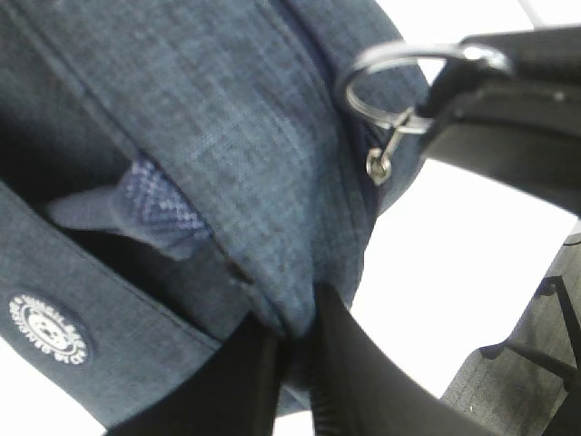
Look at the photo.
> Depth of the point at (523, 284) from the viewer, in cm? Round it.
approximately 42 centimetres
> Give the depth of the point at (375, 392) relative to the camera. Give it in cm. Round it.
approximately 7 centimetres
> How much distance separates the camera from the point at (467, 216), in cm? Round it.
approximately 41 centimetres
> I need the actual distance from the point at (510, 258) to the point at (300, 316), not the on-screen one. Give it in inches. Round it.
approximately 15 inches
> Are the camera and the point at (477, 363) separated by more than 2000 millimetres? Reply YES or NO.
NO
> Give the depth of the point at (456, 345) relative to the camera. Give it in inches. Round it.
approximately 14 inches
